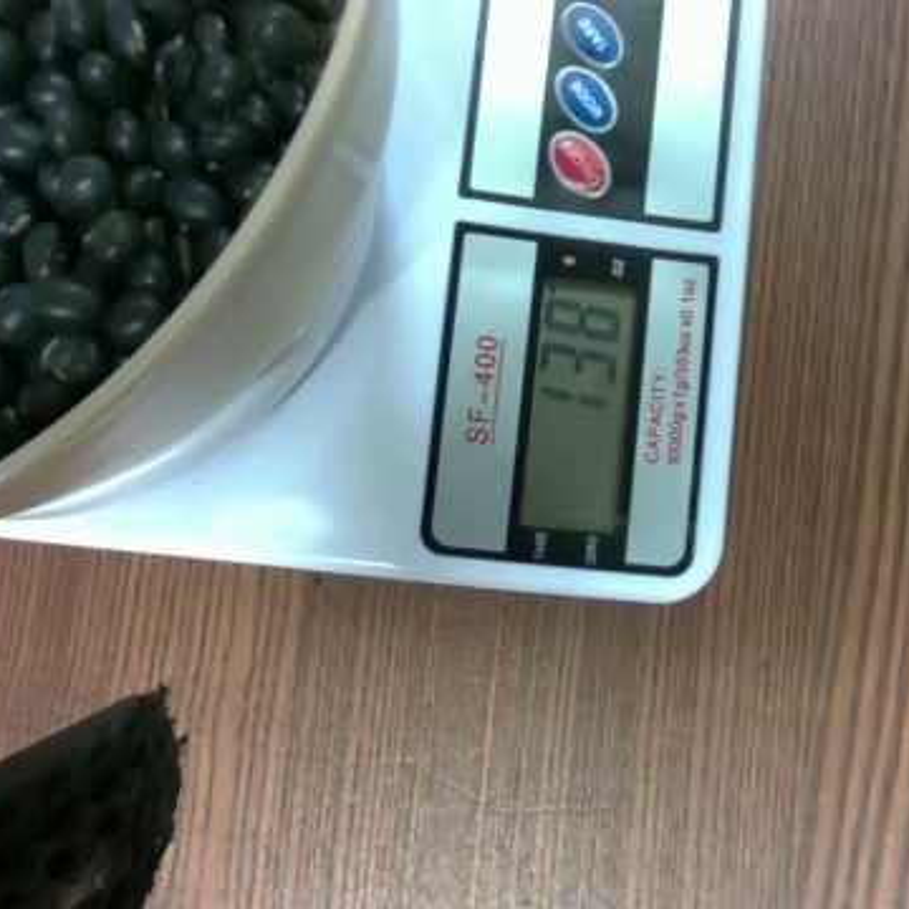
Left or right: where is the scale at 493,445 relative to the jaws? Left.
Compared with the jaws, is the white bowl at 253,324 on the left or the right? Left.
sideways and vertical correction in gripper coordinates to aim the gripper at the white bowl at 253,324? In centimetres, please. 4.0 cm to the left, then 4.2 cm up.
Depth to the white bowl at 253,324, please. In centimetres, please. 10.2 cm.
